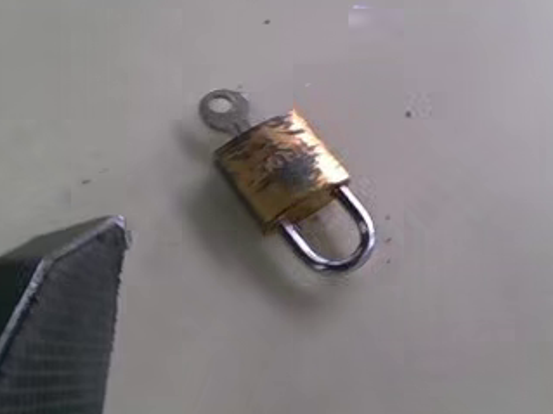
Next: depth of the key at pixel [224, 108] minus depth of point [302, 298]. 2.4 centimetres
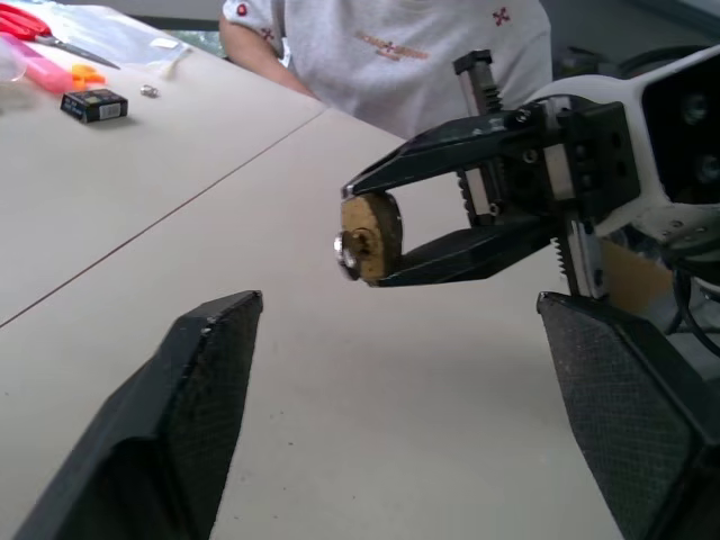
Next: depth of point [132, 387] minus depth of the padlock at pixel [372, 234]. -6.4 centimetres
